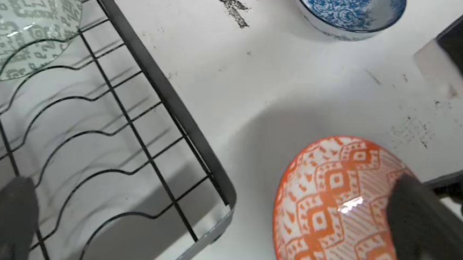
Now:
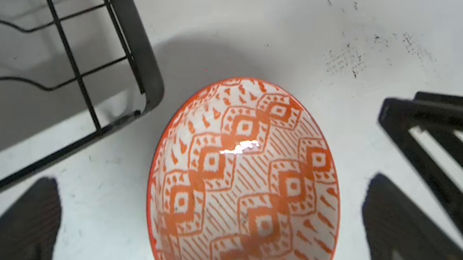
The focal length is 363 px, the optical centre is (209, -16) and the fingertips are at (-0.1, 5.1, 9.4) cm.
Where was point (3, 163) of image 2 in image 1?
out of view
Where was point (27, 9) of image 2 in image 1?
[129, 156]
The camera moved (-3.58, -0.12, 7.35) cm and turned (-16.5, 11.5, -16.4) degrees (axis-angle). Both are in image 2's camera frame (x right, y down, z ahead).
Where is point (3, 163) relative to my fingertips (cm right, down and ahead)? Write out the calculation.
Match in image 1: out of view, so can't triangulate
Depth by eye: about 21.1 cm
Right of the camera: about -12.0 cm
Down from the camera: about 9.7 cm
From the fingertips = (right, down, depth) - fingertips = (-12.0, 9.7, 21.1) - (-0.1, 5.1, 9.4) = (-11.9, 4.6, 11.7) cm
Would the fingertips close on that exact spot? no
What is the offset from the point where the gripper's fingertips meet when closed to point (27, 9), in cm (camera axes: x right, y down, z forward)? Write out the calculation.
Match in image 1: (129, 156)
Lens distortion: small
With the camera's turn undone = (129, 156) rotated by (16.5, -11.5, 16.4) degrees = (27, 11)
Parallax in y = 11 - 9 = 2 px, too small to triangulate
Depth by eye: about 23.9 cm
Right of the camera = (x - centre x) * depth / focal length = (27 - 209) * 23.9 / 363 = -12.0 cm
Down from the camera = (y - centre y) * depth / focal length = (9 - (-16)) * 23.9 / 363 = 1.6 cm
From the fingertips = (right, down, depth) - fingertips = (-12.0, 1.6, 23.9) - (-0.1, 5.1, 9.4) = (-11.9, -3.5, 14.5) cm
Would the fingertips close on that exact spot? no
